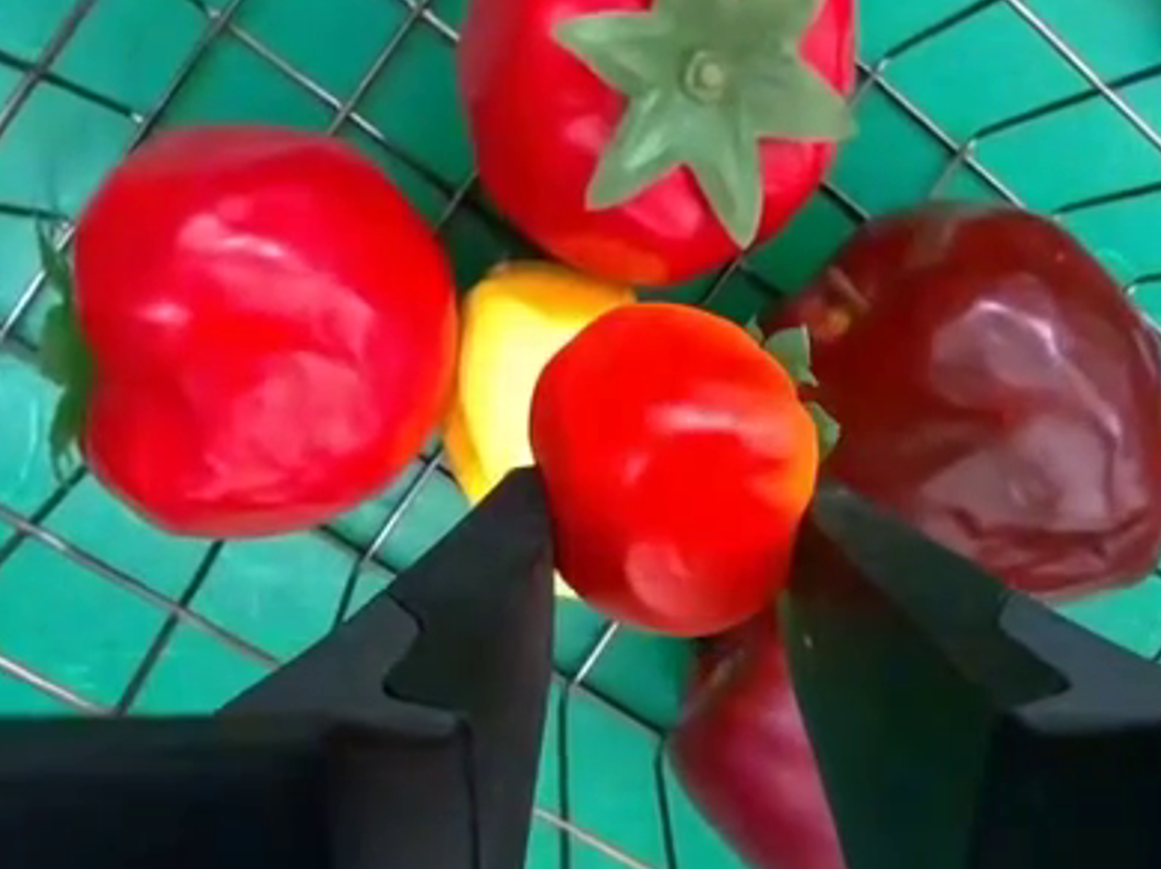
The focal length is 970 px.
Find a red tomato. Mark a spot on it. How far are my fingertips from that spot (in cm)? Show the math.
Where the fingertips would meet: pixel (690, 522), depth: about 10.9 cm
Red tomato: pixel (674, 433), depth: about 9.2 cm
Forward = object depth - fingertip depth = 9.2 - 10.9 = -1.7 cm
Right of the fingertips: about -0.3 cm
Down from the fingertips: about -1.1 cm
Distance = sqrt(forward^2 + right^2 + down^2) = sqrt((-1.7)^2 + (-0.3)^2 + (-1.1)^2) = 2.0 cm
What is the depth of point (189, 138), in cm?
14.7
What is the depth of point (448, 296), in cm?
15.6
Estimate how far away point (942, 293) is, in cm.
16.2
